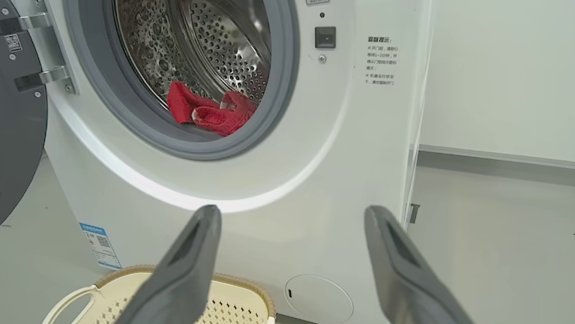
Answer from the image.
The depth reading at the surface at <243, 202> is 509 mm.
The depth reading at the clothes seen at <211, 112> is 573 mm.
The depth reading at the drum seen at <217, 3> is 801 mm.
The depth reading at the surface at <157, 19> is 753 mm.
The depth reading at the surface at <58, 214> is 954 mm.
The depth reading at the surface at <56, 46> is 518 mm.
